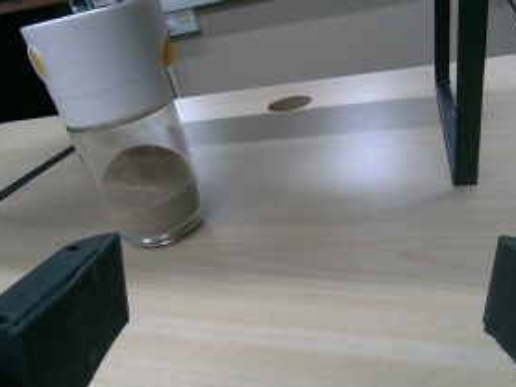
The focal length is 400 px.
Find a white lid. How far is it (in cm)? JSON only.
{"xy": [95, 49], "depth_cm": 23.6}
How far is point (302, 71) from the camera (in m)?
1.475
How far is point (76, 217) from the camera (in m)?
0.391
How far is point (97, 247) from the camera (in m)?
0.083
